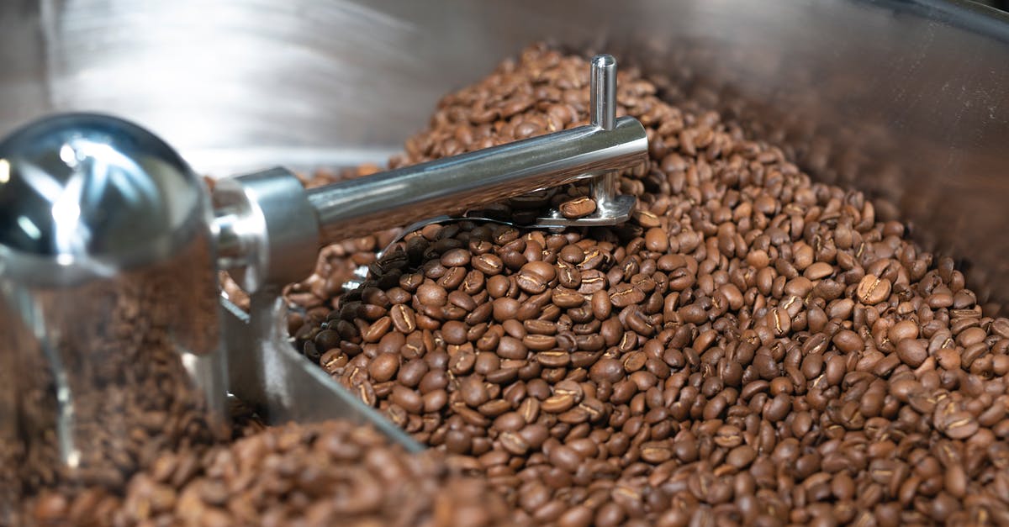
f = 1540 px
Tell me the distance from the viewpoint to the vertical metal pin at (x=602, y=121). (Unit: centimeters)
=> 53.8 centimeters.
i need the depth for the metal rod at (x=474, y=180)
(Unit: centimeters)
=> 50.5 centimeters.
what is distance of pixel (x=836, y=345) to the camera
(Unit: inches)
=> 21.1 inches.
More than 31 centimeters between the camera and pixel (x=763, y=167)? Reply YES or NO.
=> YES.
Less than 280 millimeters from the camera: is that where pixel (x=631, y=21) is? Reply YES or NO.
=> NO.
